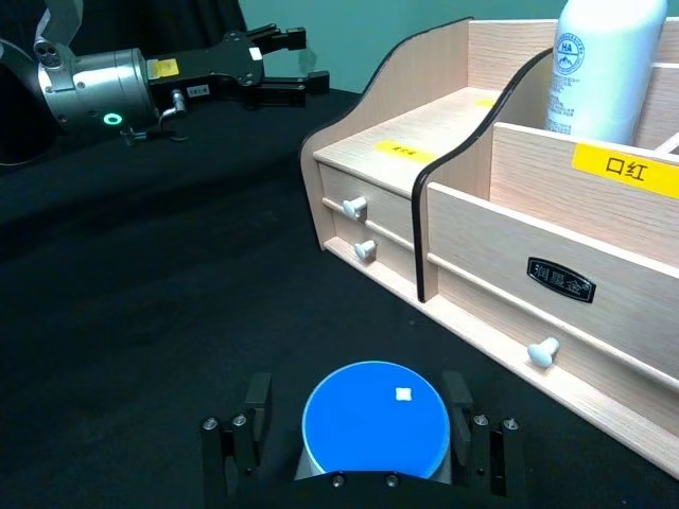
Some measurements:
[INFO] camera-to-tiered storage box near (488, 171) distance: 253 mm
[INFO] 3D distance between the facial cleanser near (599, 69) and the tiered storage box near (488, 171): 76 mm
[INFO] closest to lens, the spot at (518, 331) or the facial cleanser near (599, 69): the facial cleanser near (599, 69)
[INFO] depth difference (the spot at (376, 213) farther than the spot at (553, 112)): 56 mm
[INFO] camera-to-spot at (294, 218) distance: 399 mm
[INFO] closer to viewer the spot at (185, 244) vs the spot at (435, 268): the spot at (435, 268)
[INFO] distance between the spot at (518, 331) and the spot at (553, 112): 119 mm
